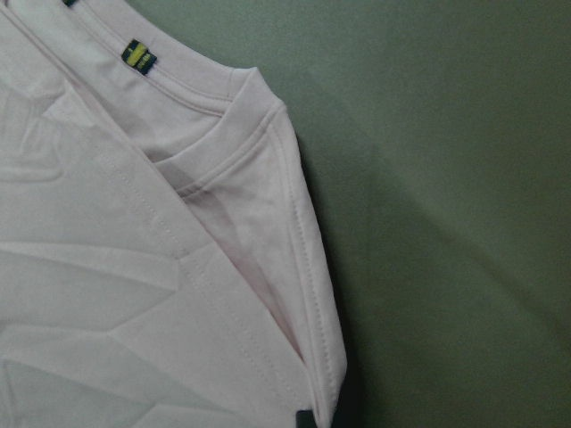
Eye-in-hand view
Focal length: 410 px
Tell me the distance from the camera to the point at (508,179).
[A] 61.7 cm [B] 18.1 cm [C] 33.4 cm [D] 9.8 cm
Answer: [B]
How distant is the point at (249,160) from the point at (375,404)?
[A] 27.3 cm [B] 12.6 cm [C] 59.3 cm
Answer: [B]
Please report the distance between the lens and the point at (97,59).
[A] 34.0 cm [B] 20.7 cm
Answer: [B]
